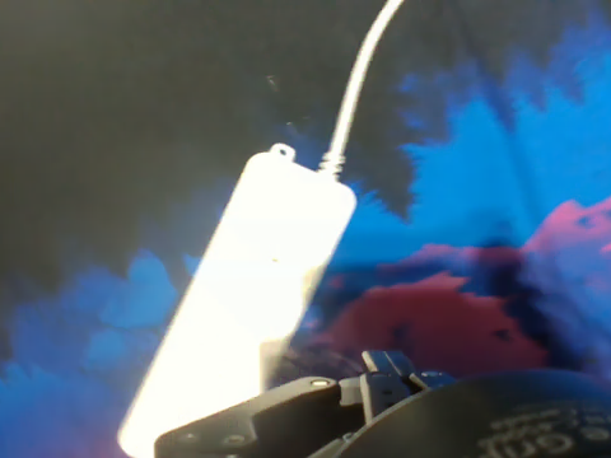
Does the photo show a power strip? Yes
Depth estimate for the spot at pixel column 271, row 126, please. About 383mm
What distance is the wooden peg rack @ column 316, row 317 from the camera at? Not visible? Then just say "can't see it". can't see it
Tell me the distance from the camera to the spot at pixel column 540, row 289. About 399mm
